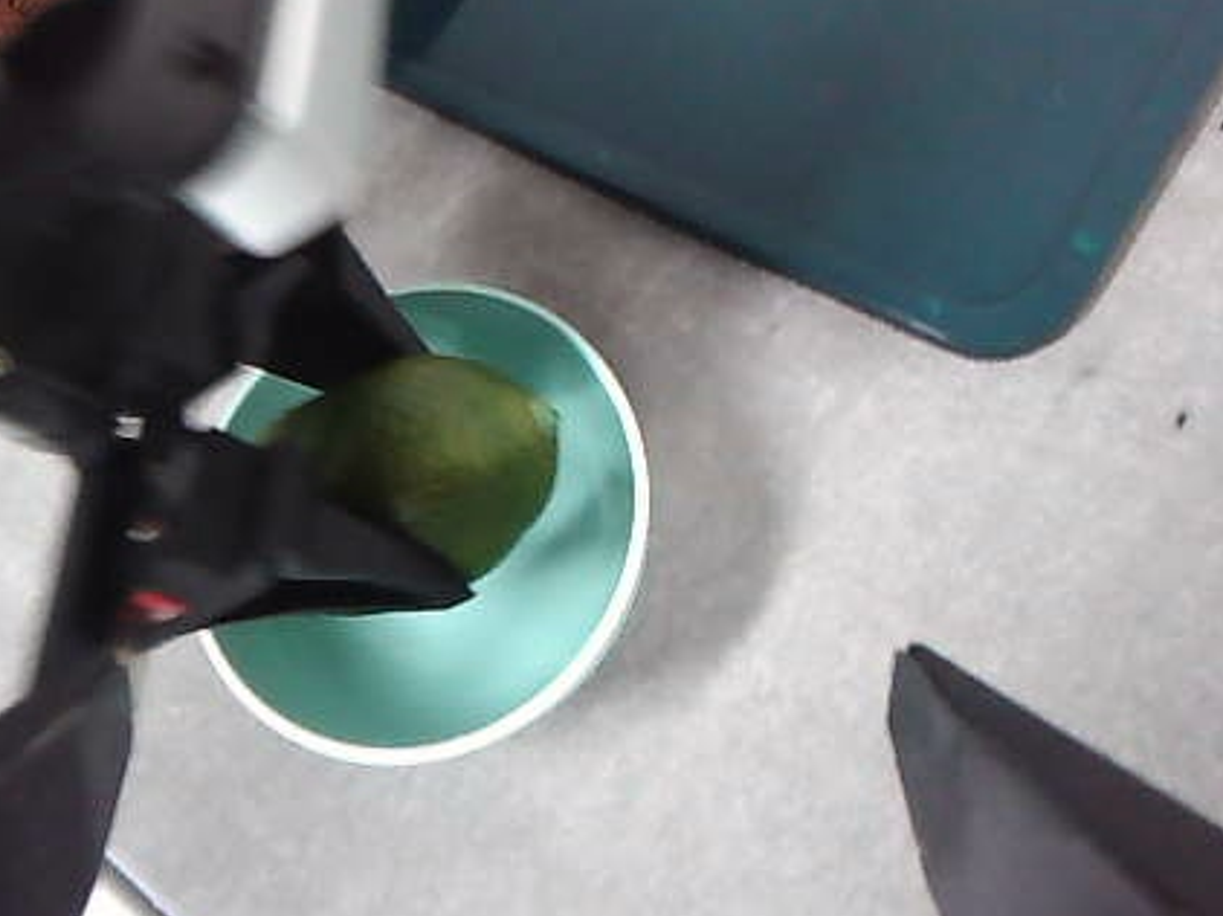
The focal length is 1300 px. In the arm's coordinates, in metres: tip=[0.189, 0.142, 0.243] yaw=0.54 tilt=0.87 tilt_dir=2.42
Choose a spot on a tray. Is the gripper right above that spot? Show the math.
Tray: pixel (833, 7)
Spot straight below the gripper: (815, 884)
Error right in the image: about 0.029 m
Error up in the image: about 0.244 m
Image right, in the arm's axes = (cos(yaw), sin(yaw)) = (cos(0.54), sin(0.54)) = (0.858, 0.514)
Image up, in the arm's axes = (-sin(yaw), cos(yaw)) = (-0.514, 0.858)
Move = error right * image right + error up * image up = 0.029 * (0.858, 0.514) + 0.244 * (-0.514, 0.858) = (-0.101, 0.224) m
Goal = tip + move = (0.189, 0.142) + (-0.101, 0.224) = (0.088, 0.366) m
Length of the move = sqrt((-0.101)^2 + 0.224^2) = 0.246 m
Lined up (within 0.02 m)? 0.246 >= 0.02, so no
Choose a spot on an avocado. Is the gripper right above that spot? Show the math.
Avocado: pixel (421, 456)
Spot straight below the gripper: (815, 884)
Error right in the image: about -0.057 m
Error up in the image: about 0.072 m
Image right, in the arm's axes = (cos(yaw), sin(yaw)) = (cos(0.54), sin(0.54)) = (0.858, 0.514)
Image up, in the arm's axes = (-sin(yaw), cos(yaw)) = (-0.514, 0.858)
Move = error right * image right + error up * image up = -0.057 * (0.858, 0.514) + 0.072 * (-0.514, 0.858) = (-0.086, 0.032) m
Goal = tip + move = (0.189, 0.142) + (-0.086, 0.032) = (0.103, 0.174) m
Length of the move = sqrt((-0.086)^2 + 0.032^2) = 0.092 m
Lined up (within 0.02 m)? 0.092 >= 0.02, so no
